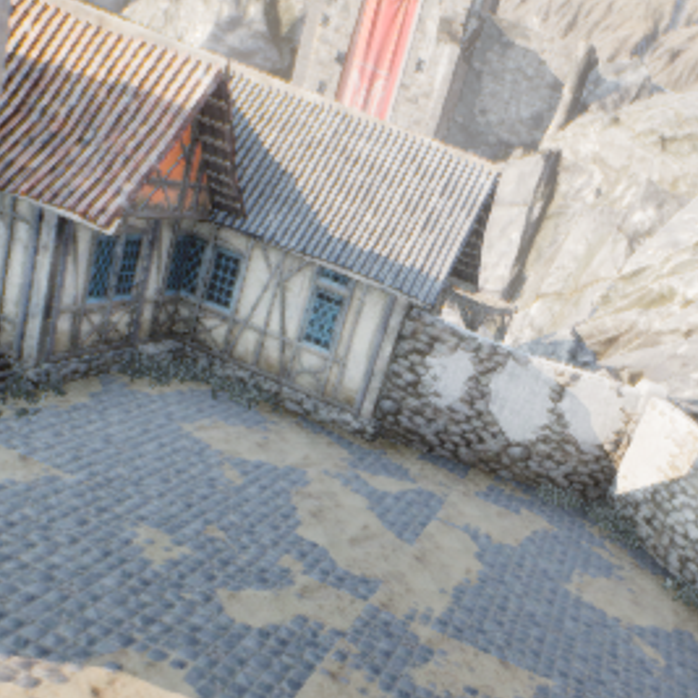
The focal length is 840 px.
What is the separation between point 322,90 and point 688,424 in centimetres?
4042

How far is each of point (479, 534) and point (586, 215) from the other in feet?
104

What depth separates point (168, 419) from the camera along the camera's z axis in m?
17.0

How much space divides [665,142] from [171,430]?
38.0 m

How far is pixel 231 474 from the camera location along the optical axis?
1534cm

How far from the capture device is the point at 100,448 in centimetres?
1486

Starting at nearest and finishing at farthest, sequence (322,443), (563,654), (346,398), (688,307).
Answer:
(563,654) < (322,443) < (346,398) < (688,307)

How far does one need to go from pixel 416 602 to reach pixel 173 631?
3.98 m

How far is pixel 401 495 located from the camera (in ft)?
54.8

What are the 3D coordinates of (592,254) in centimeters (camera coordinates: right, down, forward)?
(1223, -454, 4210)

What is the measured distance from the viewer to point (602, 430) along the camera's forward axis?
1923cm

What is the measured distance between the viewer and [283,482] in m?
15.7

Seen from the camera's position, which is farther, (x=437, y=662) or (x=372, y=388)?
(x=372, y=388)

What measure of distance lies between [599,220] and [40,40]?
104 feet

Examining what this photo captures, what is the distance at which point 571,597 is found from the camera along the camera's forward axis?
1433 centimetres

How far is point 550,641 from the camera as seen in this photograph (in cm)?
1252

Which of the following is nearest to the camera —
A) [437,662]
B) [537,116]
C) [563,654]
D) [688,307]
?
[437,662]

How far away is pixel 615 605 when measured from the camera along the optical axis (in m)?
14.5

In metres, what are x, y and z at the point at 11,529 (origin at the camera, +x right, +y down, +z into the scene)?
(-4.39, 2.47, 11.62)

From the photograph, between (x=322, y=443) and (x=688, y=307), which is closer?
(x=322, y=443)

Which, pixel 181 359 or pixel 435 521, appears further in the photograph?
pixel 181 359

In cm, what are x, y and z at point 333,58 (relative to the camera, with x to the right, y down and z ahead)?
(-38, -1599, 5316)

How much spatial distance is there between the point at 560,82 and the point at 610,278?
17.5 m
